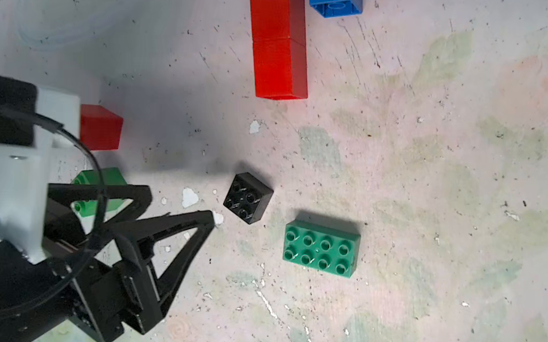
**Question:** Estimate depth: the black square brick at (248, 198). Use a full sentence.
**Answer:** Along the camera's viewing axis, the black square brick at (248, 198) is 32.9 cm out.

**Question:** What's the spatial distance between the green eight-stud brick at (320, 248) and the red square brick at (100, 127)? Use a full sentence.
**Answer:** Going straight from the green eight-stud brick at (320, 248) to the red square brick at (100, 127) covers 24.6 cm.

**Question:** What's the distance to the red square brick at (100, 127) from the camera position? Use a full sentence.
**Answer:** The camera depth at the red square brick at (100, 127) is 39.6 cm.

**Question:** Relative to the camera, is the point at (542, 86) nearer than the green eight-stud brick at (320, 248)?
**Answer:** yes

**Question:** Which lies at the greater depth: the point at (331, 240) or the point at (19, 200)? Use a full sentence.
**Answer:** Between the point at (331, 240) and the point at (19, 200), the more distant from the lens is the point at (331, 240).

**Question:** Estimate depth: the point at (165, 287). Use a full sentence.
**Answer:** The image puts the point at (165, 287) at a depth of 26.0 cm.

